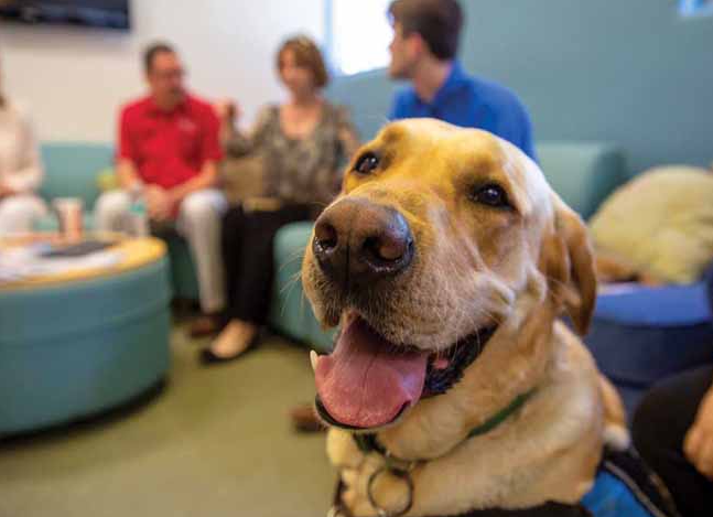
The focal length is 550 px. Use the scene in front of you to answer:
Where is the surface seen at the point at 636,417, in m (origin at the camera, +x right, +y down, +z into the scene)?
(0.53, 0.30, 1.04)

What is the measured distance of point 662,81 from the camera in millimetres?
2463

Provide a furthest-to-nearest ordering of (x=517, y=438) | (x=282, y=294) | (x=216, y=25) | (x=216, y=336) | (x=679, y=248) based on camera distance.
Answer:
(x=216, y=25) > (x=216, y=336) > (x=282, y=294) > (x=679, y=248) > (x=517, y=438)

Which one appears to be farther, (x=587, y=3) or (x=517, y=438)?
(x=587, y=3)

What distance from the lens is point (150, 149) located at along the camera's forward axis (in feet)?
11.5

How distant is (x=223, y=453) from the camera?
73.1 inches

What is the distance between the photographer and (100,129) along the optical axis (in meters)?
4.51

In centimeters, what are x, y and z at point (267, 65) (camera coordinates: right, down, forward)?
(-84, -181, 524)

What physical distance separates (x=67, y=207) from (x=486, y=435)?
8.09 feet

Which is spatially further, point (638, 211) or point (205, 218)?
point (205, 218)

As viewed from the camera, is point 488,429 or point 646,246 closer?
point 488,429

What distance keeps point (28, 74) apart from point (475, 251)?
4.45 meters

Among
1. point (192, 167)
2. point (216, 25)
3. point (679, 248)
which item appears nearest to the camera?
point (679, 248)

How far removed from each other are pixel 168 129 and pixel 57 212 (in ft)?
3.24

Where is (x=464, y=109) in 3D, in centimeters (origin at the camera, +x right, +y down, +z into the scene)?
(29, -40, 148)

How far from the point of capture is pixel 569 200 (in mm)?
2517

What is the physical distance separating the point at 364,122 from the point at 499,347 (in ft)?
11.9

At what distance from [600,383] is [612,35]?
227 cm

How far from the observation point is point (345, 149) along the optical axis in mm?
3033

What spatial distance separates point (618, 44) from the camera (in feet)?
8.63

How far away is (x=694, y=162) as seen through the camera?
2374mm

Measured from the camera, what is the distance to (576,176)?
251 centimetres

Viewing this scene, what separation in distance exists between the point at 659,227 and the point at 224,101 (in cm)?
264
